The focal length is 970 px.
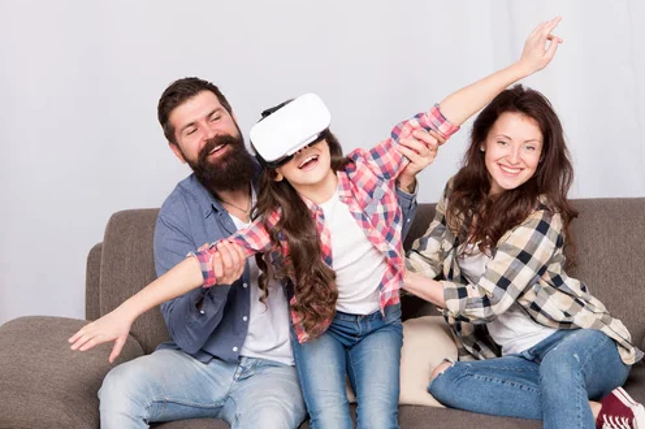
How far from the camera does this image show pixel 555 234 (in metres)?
2.33

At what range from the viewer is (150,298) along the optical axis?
207 cm

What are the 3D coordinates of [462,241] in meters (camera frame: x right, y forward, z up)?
(0.35, 2.45, -0.07)

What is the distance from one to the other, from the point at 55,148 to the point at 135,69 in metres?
0.41

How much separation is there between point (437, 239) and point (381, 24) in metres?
0.95

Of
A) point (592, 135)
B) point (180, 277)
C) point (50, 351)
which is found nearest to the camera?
point (180, 277)

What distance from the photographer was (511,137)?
2.34m

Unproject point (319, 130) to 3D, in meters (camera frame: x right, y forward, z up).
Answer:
(-0.01, 2.09, 0.18)

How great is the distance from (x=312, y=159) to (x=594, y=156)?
1379mm

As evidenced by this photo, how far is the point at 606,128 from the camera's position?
3.16 m

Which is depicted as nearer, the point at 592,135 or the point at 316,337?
the point at 316,337

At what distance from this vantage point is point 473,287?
233 cm

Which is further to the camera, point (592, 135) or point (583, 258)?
point (592, 135)

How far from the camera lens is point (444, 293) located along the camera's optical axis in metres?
2.33

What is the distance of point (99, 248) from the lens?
285 centimetres

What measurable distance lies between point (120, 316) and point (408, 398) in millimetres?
733

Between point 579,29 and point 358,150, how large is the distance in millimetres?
1093

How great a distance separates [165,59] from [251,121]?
35cm

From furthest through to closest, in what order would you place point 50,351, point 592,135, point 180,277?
point 592,135 → point 50,351 → point 180,277

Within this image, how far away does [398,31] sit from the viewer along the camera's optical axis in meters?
3.16

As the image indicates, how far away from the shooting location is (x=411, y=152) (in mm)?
2259

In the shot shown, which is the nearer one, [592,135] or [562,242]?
[562,242]

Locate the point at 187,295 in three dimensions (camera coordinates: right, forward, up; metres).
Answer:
(-0.32, 2.31, -0.19)
